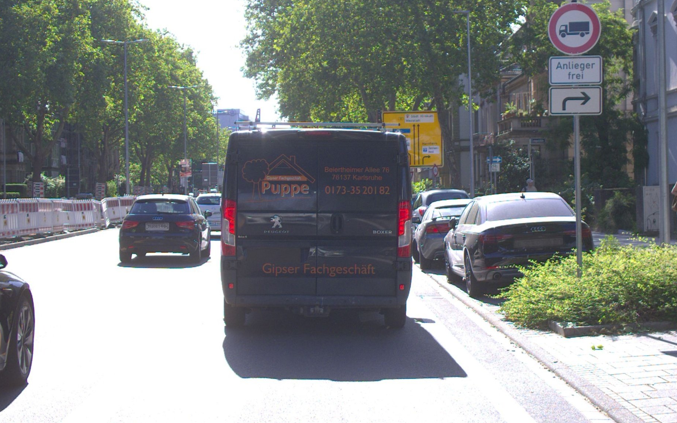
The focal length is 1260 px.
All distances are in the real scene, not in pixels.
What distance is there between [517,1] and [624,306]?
135ft

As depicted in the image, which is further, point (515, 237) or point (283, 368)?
point (515, 237)

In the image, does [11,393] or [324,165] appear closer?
[11,393]

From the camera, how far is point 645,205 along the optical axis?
38.2 m

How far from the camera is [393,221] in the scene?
12834 mm

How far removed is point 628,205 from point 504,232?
21793 millimetres

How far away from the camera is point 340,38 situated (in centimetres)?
5059

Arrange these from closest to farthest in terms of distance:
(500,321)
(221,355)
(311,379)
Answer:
(311,379)
(221,355)
(500,321)

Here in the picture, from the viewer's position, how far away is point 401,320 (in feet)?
44.5

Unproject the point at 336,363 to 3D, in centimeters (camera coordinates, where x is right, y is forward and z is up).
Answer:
(-2, 1128, -135)

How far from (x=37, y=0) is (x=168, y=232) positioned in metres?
49.9

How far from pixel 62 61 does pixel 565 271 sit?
185 feet

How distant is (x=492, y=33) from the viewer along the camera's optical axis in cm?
5047

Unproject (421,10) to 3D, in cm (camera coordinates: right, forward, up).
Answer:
(324, 4933, 781)

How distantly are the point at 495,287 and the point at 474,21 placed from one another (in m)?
34.7

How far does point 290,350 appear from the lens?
12.2m

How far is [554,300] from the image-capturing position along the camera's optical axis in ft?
46.0

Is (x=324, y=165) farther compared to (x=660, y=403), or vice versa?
(x=324, y=165)

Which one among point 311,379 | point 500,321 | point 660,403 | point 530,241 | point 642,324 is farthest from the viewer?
point 530,241

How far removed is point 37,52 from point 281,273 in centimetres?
6040

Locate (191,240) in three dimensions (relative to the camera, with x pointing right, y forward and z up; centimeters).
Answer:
(-297, 2562, -59)

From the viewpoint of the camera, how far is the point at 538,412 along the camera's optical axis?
28.5 feet

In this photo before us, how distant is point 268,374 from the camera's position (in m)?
10.7
